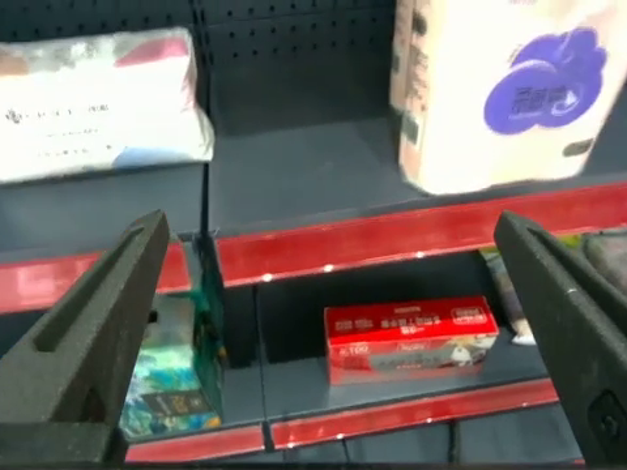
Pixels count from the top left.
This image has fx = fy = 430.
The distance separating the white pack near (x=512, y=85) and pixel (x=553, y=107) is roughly 4.2 cm.
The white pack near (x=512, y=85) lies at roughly 29.2 cm from the camera.
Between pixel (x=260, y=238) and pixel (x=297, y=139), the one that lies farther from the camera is pixel (x=297, y=139).
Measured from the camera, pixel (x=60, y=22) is 47.9 cm away.
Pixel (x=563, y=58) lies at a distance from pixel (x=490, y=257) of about 55.1 cm.
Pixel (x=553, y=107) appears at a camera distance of 30.9 cm.
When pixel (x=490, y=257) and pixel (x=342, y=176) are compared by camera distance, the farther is pixel (x=490, y=257).
